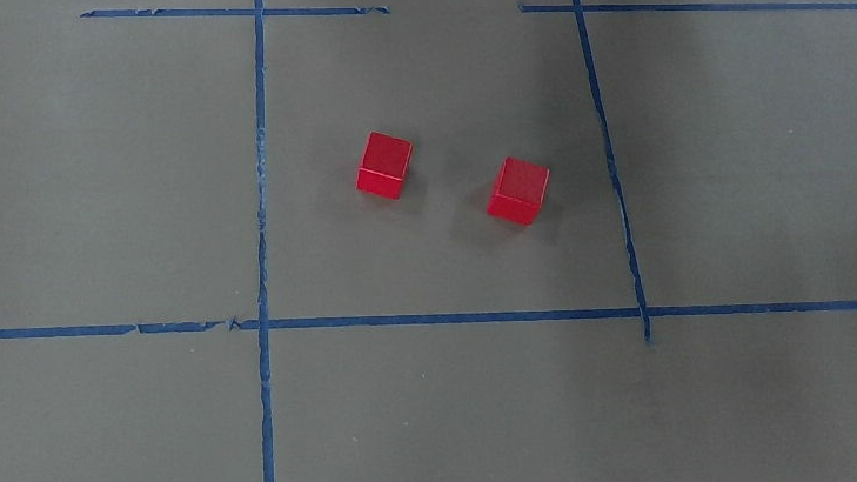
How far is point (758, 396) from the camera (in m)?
0.83
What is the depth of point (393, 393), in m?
0.81
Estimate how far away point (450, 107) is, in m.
0.96
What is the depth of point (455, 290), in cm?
85.9
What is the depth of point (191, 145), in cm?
91.8
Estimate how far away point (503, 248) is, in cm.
88.3
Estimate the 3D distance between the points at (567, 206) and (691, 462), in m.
0.29
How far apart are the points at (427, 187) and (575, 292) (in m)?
0.20
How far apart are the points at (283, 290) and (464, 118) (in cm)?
30.2
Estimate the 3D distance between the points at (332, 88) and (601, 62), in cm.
33.4
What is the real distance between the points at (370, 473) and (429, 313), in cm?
17.4
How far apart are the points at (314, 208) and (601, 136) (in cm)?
35.1
